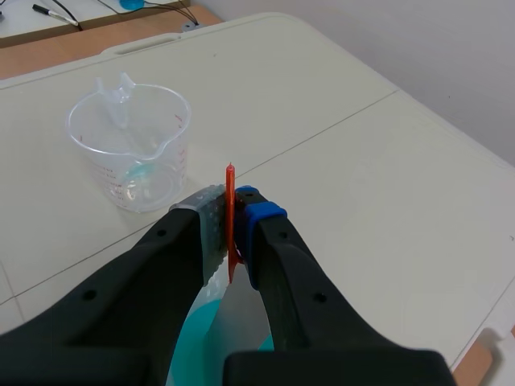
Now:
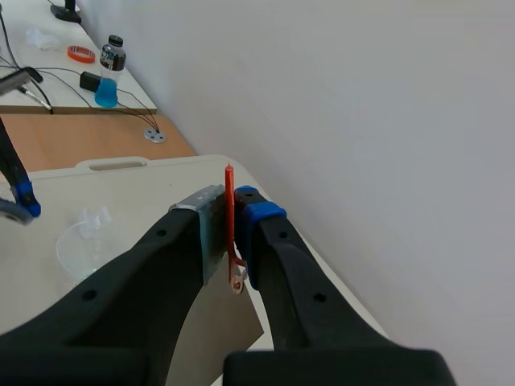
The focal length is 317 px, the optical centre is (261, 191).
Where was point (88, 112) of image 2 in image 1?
[117, 21]
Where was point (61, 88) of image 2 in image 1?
[85, 1]
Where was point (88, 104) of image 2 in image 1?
[114, 11]
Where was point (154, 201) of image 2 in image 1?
[198, 76]
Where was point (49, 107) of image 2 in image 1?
[76, 23]
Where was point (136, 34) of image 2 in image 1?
out of view
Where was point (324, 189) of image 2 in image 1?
[420, 23]
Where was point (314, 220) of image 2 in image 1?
[408, 74]
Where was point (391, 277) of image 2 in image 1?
out of view
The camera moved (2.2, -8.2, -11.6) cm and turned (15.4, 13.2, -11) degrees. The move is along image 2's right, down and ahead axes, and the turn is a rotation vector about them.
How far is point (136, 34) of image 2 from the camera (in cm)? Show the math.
In image 1: out of view, so can't triangulate
Depth: about 119.8 cm
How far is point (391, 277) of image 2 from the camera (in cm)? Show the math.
In image 1: out of view, so can't triangulate
Depth: about 67.4 cm
